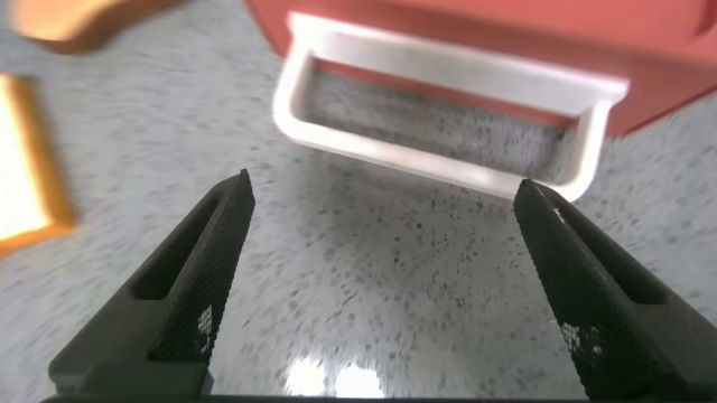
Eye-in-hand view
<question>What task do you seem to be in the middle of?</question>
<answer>Reaching for a white handle</answer>
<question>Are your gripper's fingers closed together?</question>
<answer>No, they're apart</answer>
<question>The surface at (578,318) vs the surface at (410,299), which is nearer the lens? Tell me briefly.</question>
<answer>The surface at (578,318) sits closer.</answer>
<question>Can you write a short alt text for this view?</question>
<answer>A robot gripper with dark fingers approaches a white handle on a red object above a speckled grey surface.</answer>
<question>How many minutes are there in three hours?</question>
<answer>180 minutes</answer>
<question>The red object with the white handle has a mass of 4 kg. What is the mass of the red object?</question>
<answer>The red object has a mass of 4 kg.</answer>
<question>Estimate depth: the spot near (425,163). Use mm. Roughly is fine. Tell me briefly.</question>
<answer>Maybe 164 millimetres.</answer>
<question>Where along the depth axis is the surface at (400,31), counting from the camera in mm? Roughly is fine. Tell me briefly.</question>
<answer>The surface at (400,31) sits about 156 millimetres away.</answer>
